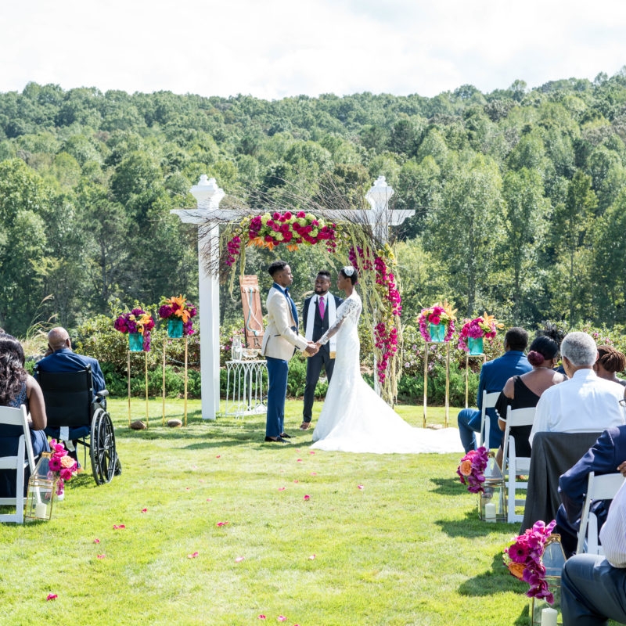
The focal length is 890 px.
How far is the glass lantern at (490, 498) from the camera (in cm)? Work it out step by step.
Endpoints: (491, 475), (492, 522)
Real size ≈ 33.4 cm
Size in pixels = √((492 - 491)² + (522 - 475)²) = 47 px
Depth = focal length · real size / size in pixels = 890 · 33.4 / 47 = 632.5 cm
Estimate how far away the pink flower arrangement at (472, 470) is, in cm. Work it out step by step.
Endpoints: (479, 447), (472, 493)
Real size ≈ 32.4 cm
Size in pixels = √((479 - 472)² + (493 - 447)²) = 47 px
Depth = focal length · real size / size in pixels = 890 · 32.4 / 47 = 613.5 cm
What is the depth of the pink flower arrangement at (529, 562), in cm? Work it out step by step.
Endpoints: (553, 520), (551, 604)
Real size ≈ 36.8 cm
Size in pixels = √((553 - 551)² + (604 - 520)²) = 84 px
Depth = focal length · real size / size in pixels = 890 · 36.8 / 84 = 389.9 cm
